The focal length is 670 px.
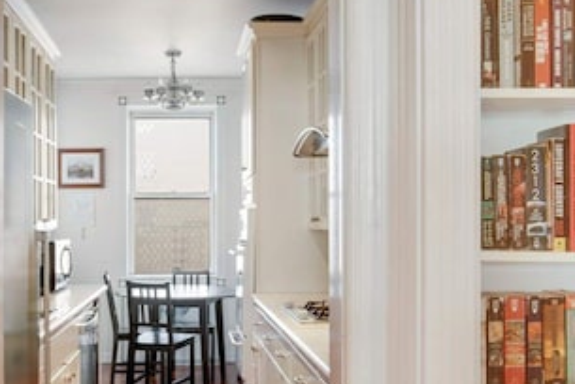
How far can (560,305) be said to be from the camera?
1582 millimetres

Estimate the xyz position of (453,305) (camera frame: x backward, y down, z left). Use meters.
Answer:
(-1.36, 0.22, -0.31)

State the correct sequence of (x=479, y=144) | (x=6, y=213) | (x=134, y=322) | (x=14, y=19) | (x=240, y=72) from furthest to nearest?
(x=240, y=72), (x=134, y=322), (x=14, y=19), (x=6, y=213), (x=479, y=144)

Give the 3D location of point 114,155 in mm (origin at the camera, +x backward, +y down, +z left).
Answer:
(-6644, -374, 1754)

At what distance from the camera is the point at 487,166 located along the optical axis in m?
1.54

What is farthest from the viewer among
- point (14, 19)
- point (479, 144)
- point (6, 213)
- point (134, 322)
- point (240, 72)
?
point (240, 72)

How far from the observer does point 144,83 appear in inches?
265

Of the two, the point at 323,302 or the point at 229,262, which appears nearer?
the point at 323,302

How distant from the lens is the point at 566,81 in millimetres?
1583

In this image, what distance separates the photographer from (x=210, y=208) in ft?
22.5

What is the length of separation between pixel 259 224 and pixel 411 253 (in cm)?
288

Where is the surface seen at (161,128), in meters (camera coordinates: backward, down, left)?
(-6.84, -0.65, 1.30)

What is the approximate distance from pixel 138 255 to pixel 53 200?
76.4 inches

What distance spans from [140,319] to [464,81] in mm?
4820

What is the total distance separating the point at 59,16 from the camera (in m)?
4.45

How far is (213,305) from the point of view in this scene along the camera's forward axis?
6.43 m

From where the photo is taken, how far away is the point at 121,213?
6613 mm

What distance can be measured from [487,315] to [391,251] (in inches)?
9.7

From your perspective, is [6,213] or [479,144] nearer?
[479,144]

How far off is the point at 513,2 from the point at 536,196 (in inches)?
16.5

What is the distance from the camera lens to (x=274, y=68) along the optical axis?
4369 mm

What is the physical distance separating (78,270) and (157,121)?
5.65 ft

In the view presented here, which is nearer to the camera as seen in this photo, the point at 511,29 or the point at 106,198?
the point at 511,29
